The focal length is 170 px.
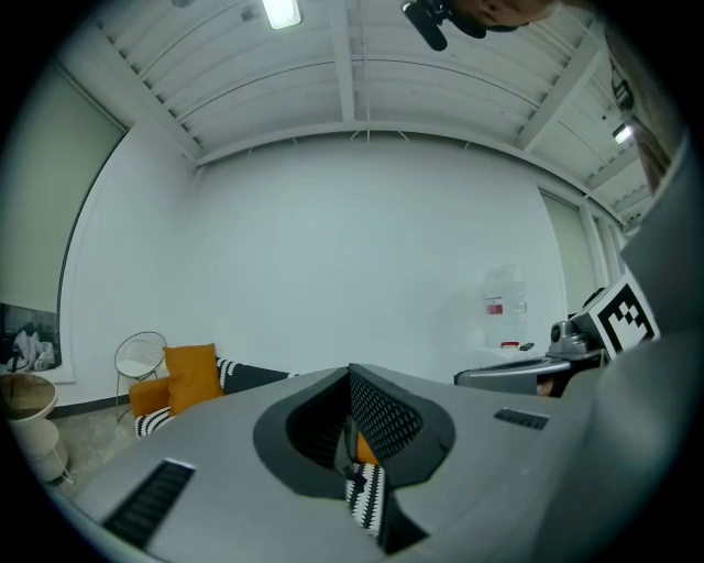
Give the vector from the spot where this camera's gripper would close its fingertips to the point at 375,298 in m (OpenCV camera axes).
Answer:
(0.139, 0.051, 0.949)

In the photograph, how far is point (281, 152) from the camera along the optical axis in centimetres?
138.5

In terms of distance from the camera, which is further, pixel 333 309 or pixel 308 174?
pixel 308 174

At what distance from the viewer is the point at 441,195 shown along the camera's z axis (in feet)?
3.890

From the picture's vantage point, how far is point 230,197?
1311 millimetres

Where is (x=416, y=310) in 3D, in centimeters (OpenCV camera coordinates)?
(41.1, 18.3, 102.9)

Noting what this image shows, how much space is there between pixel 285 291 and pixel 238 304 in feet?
1.328

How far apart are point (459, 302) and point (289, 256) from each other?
123.0 cm

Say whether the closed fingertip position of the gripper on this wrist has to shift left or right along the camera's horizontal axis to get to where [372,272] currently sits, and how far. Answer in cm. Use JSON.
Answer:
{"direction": "right", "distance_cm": 12.1}

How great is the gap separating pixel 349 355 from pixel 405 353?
1.167 ft

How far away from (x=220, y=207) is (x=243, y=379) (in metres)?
1.559

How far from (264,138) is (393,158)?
129.0cm

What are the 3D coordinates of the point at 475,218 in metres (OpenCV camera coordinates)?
(1.008, -0.528, 1.133)

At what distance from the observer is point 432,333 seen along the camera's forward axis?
3.260 ft

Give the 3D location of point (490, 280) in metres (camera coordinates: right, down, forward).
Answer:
(0.876, -0.010, 0.886)

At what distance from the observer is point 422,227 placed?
44.80 inches

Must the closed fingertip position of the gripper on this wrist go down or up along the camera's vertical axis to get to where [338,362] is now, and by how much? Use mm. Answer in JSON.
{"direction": "down", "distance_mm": 455}

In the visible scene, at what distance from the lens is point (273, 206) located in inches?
49.08

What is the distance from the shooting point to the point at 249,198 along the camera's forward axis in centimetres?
128.6

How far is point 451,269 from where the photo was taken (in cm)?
106.6

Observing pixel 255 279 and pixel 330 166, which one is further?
pixel 330 166

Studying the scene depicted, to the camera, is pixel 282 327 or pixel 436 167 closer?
pixel 282 327

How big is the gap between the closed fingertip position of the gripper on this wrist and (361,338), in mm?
955

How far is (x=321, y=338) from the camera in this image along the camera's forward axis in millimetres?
1028

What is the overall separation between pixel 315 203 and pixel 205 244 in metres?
1.102
